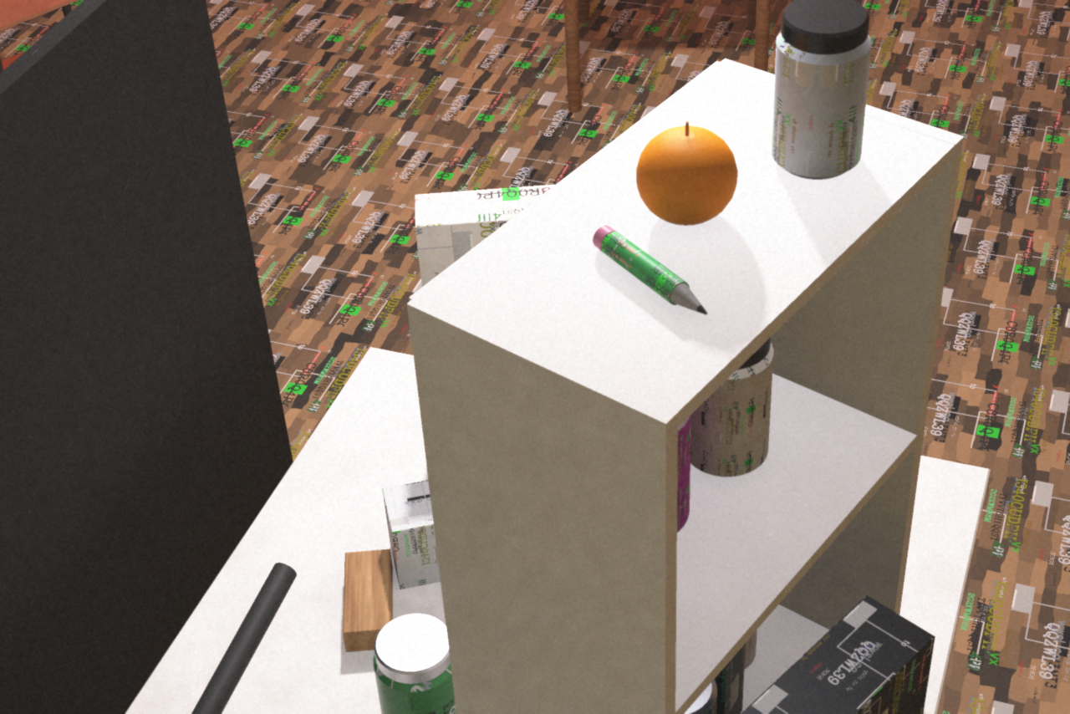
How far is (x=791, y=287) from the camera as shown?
3.424 feet

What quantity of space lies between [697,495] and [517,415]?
0.292 meters

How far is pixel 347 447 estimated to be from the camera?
1.764 meters

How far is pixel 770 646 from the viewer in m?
1.516

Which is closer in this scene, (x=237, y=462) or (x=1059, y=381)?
(x=237, y=462)

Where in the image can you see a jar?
[820, 88]

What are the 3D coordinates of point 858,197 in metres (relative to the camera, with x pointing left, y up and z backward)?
(-0.212, 0.105, -1.114)

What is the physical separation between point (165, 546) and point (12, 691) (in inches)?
10.64

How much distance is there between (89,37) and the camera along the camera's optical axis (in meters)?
1.502

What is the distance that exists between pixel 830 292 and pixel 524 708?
1.286ft

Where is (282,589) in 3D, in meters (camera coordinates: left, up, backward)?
(0.217, -0.200, -1.456)

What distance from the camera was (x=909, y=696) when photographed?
1.288 m

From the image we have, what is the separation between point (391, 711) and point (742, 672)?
29.7cm

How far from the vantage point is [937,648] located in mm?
1521

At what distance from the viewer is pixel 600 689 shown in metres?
1.150

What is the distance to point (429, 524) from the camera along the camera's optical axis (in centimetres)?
156.2

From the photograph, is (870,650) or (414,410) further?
(414,410)

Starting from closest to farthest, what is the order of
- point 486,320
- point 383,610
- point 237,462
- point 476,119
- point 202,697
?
point 486,320, point 202,697, point 383,610, point 237,462, point 476,119
